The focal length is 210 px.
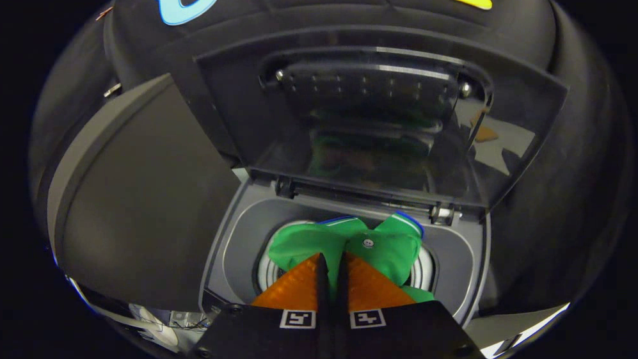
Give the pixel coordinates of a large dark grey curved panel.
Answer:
[144, 199]

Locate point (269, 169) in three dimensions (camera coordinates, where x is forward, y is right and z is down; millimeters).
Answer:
(289, -70, -15)

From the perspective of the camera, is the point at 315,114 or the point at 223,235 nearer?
the point at 315,114

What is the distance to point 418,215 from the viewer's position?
258 millimetres

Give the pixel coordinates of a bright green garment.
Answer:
[372,247]

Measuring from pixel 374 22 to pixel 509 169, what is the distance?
0.206 m

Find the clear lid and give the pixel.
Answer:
(381, 116)

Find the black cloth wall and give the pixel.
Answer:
[560, 174]

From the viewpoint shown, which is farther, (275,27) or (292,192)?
(292,192)

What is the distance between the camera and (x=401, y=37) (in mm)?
101

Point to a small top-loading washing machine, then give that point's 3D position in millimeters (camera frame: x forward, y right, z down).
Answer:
[237,238], at (278, -119, 98)

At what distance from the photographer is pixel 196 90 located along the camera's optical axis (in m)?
0.585

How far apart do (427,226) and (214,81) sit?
330mm

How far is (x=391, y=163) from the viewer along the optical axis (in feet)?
0.675

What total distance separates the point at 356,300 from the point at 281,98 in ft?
0.615

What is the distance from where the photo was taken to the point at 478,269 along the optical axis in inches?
7.57

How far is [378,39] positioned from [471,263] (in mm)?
303

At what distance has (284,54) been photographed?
140 mm

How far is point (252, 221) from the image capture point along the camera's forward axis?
11.90 inches

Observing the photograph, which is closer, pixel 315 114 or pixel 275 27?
pixel 275 27

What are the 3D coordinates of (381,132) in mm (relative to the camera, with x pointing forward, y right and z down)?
(178, 55, -48)

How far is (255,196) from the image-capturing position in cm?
30.9
